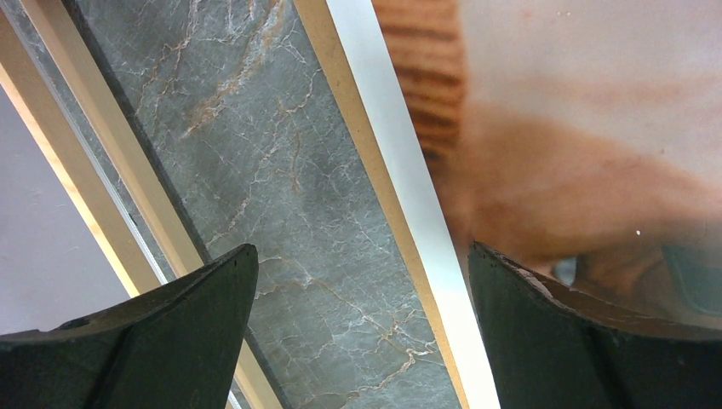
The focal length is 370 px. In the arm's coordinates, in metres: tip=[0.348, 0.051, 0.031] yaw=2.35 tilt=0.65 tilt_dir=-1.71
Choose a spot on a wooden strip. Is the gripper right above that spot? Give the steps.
Wooden strip: at (332, 70)
Where the gripper would land: (382, 230)
Error right in the image ≈ -0.020 m
Error up in the image ≈ 0.068 m
Image right, in the arm's axes = (cos(yaw), sin(yaw)) = (cos(2.35), sin(2.35)) = (-0.703, 0.711)
Image up, in the arm's axes = (-sin(yaw), cos(yaw)) = (-0.711, -0.703)
Move = error right × image right + error up × image up = -0.020 × (-0.703, 0.711) + 0.068 × (-0.711, -0.703) = (-0.034, -0.062) m
New position = tip + move = (0.348, 0.051) + (-0.034, -0.062) = (0.314, -0.011) m
Distance to move = √((-0.034)² + (-0.062)²) = 0.071 m
Lined up (within 0.02 m)? 0.071 ≥ 0.02, so no
